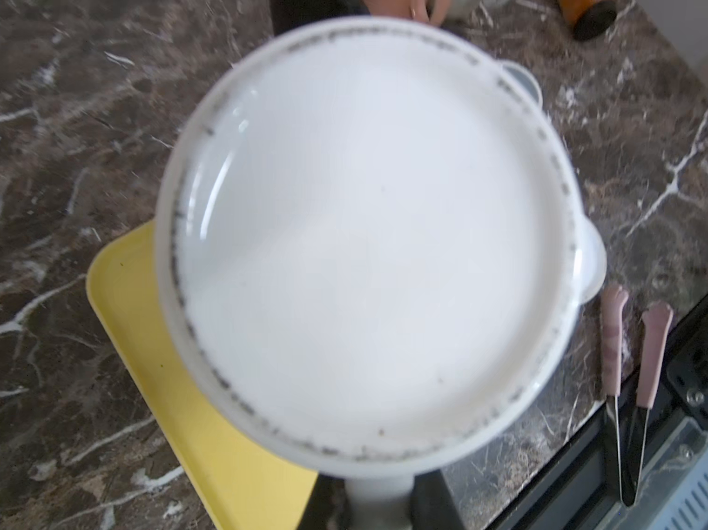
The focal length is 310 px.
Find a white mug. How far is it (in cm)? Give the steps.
Pixel: (379, 247)
Opposite edges: (206, 94), (537, 394)
Apparent size = √((537 - 206)² + (394 - 94)²) = 447 px
True size ≈ 7.5 cm
Depth = focal length · true size / apparent size = 310 · 7.5 / 447 = 5.2 cm
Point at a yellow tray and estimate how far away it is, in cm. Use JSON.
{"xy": [252, 489], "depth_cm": 23.5}
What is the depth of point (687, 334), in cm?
32.9
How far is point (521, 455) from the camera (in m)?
0.277
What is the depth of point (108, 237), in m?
0.262
